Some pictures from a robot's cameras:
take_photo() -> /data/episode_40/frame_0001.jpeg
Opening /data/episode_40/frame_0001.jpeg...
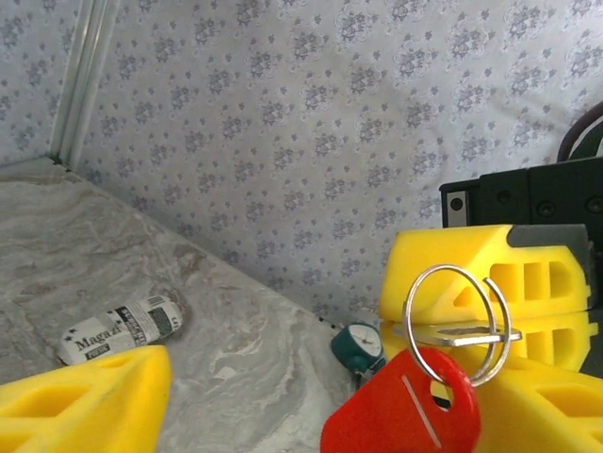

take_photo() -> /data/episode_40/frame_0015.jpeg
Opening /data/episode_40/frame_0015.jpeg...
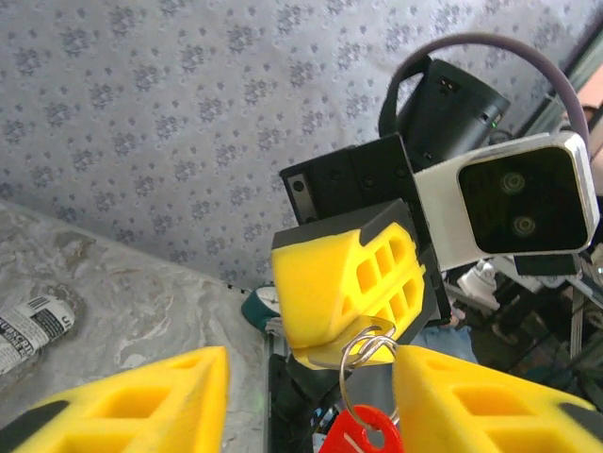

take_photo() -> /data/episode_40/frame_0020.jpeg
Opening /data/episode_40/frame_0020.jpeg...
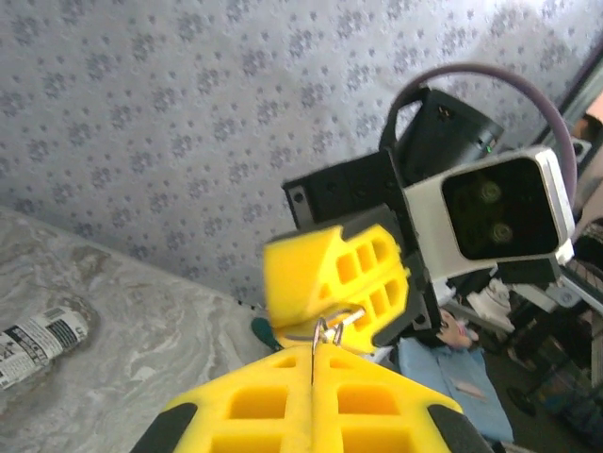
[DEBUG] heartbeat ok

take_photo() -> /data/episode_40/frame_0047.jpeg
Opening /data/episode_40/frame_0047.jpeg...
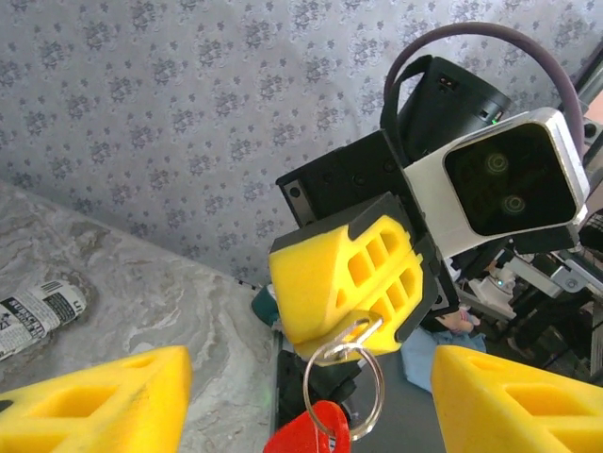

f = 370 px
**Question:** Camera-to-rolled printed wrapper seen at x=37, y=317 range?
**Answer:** Close to 441 mm.

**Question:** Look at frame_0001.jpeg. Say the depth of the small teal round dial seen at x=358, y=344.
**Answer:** The camera is 655 mm from the small teal round dial seen at x=358, y=344.

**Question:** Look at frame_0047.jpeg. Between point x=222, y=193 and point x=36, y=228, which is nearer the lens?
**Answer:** Point x=36, y=228 is closer to the camera.

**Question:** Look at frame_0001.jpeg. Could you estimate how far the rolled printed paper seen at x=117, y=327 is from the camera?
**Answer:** Roughly 459 mm.

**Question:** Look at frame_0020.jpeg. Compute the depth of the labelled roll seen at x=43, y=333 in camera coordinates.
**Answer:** I'd say 457 mm.

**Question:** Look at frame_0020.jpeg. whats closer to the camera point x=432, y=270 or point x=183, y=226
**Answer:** It looks like point x=432, y=270 is nearer.

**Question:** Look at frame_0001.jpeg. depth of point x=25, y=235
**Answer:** 552 mm from the camera.

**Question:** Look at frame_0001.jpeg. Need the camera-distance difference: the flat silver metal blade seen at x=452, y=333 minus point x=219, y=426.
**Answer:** Close to -379 mm.

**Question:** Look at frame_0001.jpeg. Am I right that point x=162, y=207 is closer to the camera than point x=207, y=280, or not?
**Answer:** No.

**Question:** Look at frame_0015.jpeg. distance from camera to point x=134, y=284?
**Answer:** Roughly 632 mm from the viewpoint.

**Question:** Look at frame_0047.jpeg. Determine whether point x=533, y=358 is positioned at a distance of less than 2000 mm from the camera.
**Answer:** No.

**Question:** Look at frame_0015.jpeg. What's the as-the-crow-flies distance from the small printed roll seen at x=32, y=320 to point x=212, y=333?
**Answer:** Best guess: 263 mm.

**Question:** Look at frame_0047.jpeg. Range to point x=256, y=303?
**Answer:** Depth: 698 mm.

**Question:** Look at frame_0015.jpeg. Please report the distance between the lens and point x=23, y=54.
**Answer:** 594 mm or so.

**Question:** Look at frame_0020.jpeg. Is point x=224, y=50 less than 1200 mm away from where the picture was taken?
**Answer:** Yes.

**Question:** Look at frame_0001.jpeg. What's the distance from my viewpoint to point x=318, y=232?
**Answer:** The camera is 763 mm from point x=318, y=232.

